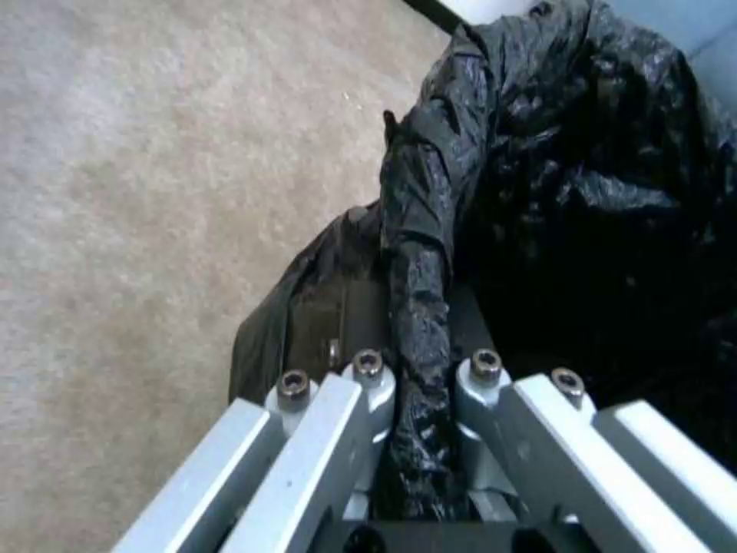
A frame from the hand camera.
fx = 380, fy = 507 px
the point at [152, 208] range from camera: 43.5 cm.
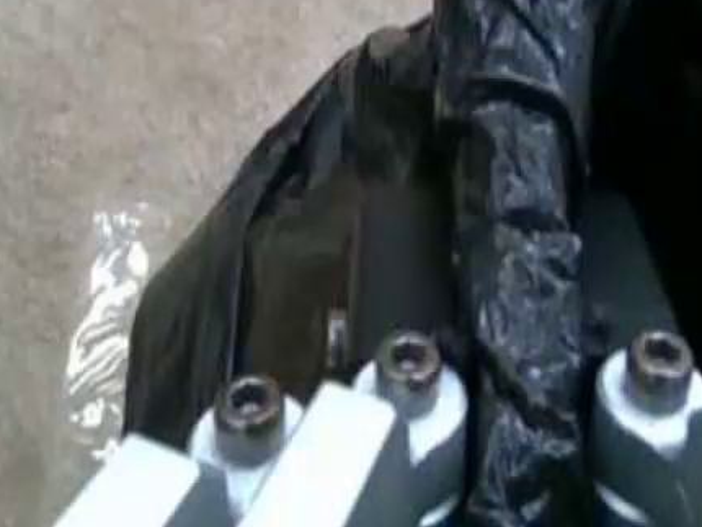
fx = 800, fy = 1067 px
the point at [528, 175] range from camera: 9.7 cm.
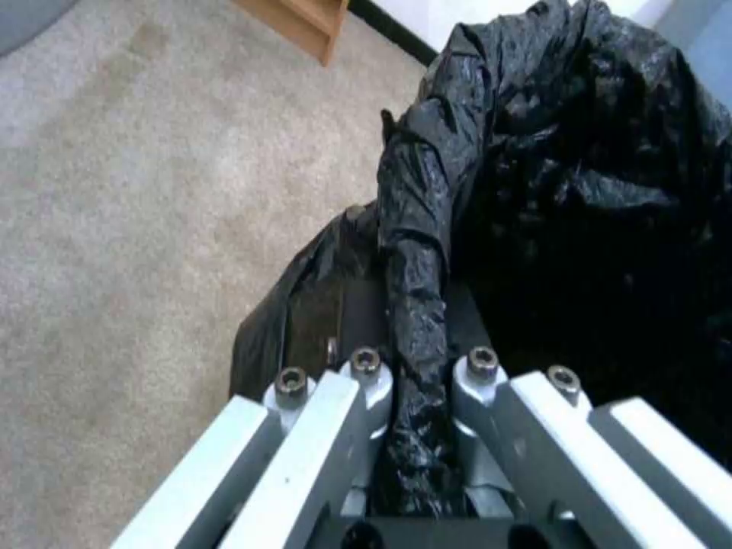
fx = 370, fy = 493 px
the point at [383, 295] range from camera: 11.0 cm.
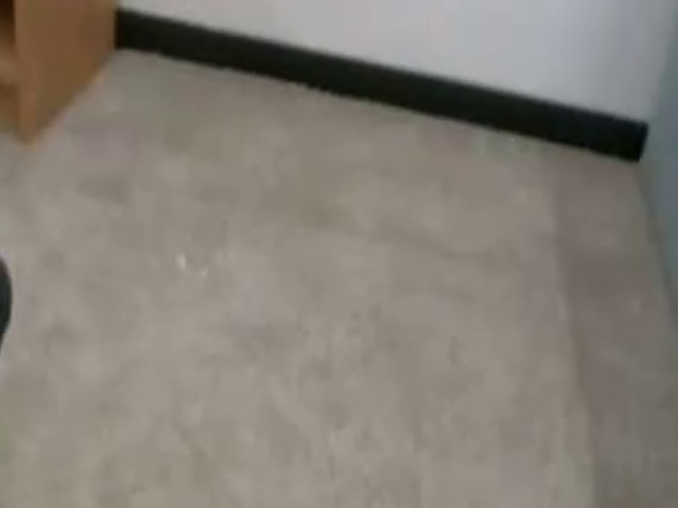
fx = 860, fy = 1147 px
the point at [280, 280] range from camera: 92.7 cm.
